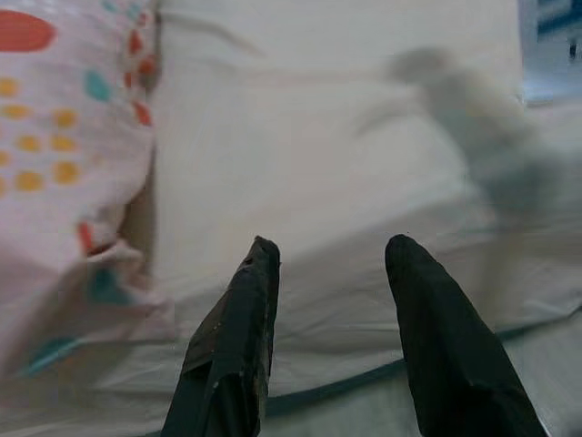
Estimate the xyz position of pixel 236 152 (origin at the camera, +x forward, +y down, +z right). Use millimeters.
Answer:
(328, -59, -51)

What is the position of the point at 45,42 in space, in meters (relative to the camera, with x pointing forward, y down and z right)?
(0.269, -0.129, -0.181)

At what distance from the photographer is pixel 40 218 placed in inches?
7.57

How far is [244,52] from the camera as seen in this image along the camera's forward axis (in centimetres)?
42.0

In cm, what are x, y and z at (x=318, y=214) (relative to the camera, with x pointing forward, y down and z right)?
(26.9, -0.3, 1.8)

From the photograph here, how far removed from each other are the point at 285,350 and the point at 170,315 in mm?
104

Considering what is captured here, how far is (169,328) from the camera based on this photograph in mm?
272

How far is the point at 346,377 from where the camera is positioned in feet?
1.194

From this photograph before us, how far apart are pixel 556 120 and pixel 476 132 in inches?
2.14

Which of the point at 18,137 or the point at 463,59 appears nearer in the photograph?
the point at 18,137

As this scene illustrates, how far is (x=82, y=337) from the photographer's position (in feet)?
0.765

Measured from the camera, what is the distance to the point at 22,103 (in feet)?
0.753

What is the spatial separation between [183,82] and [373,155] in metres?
0.251

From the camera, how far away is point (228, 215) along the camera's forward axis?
294mm

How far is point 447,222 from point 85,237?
0.227 m

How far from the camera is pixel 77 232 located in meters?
0.194

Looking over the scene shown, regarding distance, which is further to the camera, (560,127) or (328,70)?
(328,70)

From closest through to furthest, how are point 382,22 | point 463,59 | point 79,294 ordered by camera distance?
point 79,294, point 463,59, point 382,22

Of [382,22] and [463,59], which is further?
[382,22]

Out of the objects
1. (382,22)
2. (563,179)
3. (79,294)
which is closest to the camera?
(79,294)

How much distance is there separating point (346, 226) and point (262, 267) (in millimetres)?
180

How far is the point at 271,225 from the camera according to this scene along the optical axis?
27.7 centimetres

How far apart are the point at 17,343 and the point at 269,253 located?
182 mm
